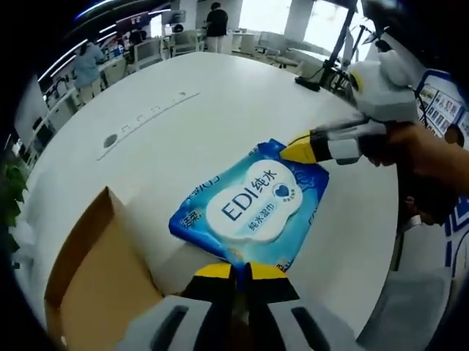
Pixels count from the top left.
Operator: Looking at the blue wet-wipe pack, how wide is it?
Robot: 11.6 cm.
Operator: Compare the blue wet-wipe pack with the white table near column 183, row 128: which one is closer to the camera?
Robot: The blue wet-wipe pack.
